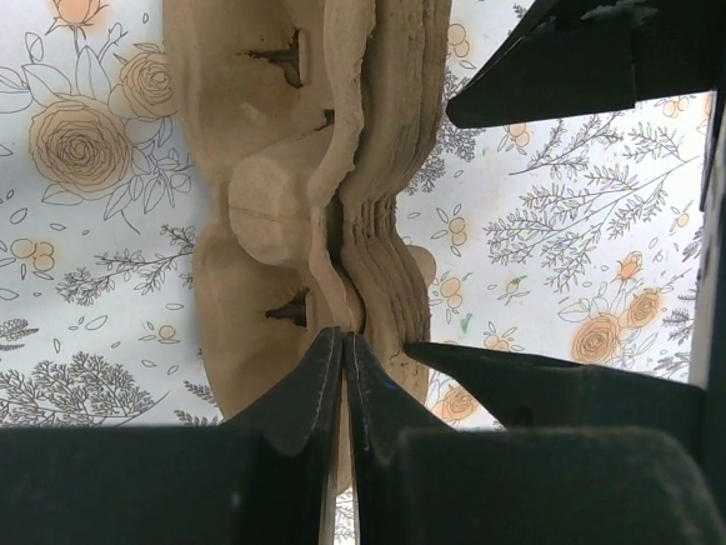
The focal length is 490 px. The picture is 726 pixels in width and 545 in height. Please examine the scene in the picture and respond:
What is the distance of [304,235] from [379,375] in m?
0.070

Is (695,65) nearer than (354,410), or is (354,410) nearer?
(354,410)

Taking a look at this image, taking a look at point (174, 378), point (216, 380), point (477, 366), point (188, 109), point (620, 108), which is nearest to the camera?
point (477, 366)

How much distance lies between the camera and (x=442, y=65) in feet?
0.477

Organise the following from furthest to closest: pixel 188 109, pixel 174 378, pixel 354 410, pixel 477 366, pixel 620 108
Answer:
pixel 174 378, pixel 188 109, pixel 620 108, pixel 477 366, pixel 354 410

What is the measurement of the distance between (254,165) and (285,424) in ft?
0.364

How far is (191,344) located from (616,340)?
0.933 feet

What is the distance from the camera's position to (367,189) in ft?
0.499

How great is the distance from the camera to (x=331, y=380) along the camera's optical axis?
0.102 meters

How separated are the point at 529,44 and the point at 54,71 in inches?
7.04

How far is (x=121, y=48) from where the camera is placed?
0.197 metres

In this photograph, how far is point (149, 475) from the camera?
31mm

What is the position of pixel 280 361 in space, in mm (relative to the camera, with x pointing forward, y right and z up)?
(216, -37, -40)

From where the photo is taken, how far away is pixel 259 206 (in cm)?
16.7

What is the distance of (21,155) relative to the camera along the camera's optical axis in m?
0.197

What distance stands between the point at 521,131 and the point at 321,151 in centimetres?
15.0

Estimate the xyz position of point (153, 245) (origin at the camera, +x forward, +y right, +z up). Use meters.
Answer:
(0.225, -0.098, 0.013)

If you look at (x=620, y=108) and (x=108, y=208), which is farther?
(x=108, y=208)

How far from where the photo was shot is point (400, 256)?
170mm

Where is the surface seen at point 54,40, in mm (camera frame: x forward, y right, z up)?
(189, -122, 91)

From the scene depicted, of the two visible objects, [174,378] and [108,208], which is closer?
[108,208]

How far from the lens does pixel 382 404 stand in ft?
0.291
